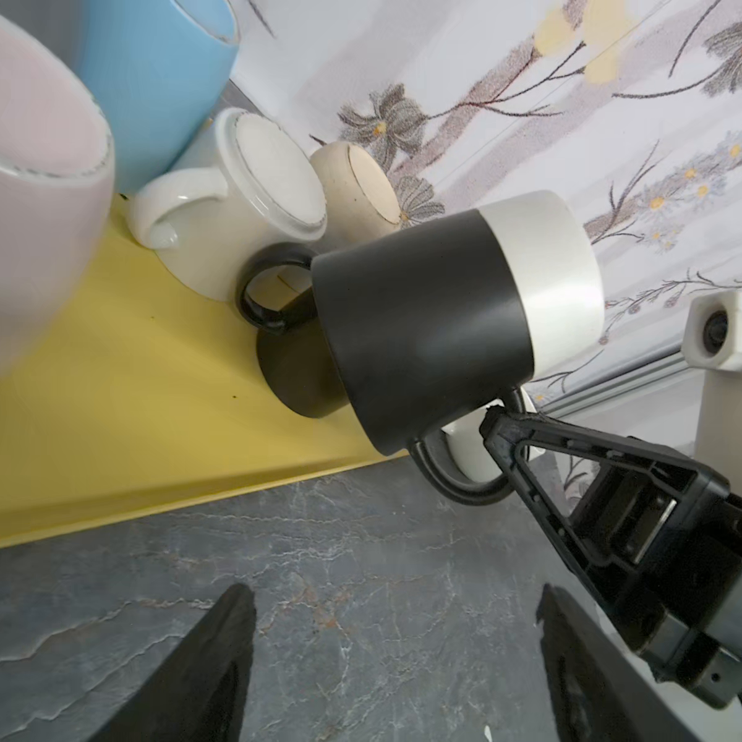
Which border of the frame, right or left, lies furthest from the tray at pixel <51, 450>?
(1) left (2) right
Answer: 2
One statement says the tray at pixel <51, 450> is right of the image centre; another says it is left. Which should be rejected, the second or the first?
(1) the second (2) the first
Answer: 2
